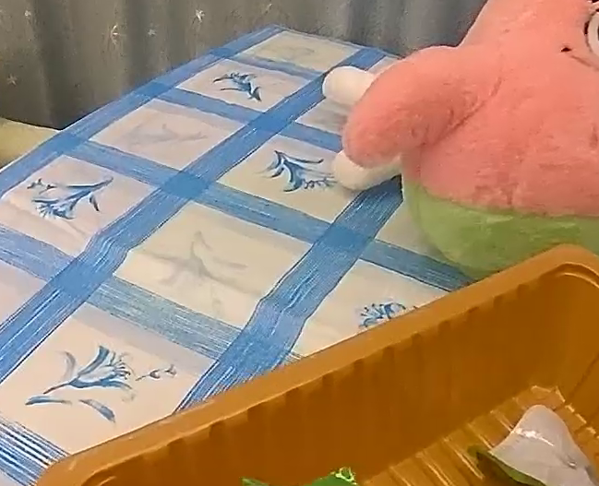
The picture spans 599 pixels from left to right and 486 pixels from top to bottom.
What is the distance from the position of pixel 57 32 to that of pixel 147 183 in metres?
0.643

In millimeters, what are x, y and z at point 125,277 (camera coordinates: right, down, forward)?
(-100, 18, 388)

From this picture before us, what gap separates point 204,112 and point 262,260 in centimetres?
19.8

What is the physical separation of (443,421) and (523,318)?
0.061 meters

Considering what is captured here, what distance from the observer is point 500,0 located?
14.14 inches

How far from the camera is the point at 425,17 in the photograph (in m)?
0.687

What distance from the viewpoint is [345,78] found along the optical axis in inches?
22.02

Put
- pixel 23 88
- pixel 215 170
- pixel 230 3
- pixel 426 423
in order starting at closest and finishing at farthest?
pixel 426 423, pixel 215 170, pixel 230 3, pixel 23 88

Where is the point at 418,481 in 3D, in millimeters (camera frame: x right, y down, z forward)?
(52, 104, 285)

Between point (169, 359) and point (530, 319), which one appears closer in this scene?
point (530, 319)

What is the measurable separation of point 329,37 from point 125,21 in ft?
0.986

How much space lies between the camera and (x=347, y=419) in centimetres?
26.5

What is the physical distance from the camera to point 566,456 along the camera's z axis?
27.6cm

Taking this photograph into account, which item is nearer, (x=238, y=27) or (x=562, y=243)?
(x=562, y=243)

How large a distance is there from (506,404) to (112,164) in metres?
0.317

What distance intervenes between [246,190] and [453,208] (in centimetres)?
16.0

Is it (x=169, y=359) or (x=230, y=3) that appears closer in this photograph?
(x=169, y=359)

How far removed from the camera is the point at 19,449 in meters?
0.291

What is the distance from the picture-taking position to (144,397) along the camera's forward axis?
1.056 ft

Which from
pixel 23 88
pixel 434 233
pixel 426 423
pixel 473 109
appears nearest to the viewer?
pixel 426 423

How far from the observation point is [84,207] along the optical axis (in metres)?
0.437

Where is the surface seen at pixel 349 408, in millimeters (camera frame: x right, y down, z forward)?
(20, 65, 264)

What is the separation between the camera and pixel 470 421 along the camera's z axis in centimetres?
31.3
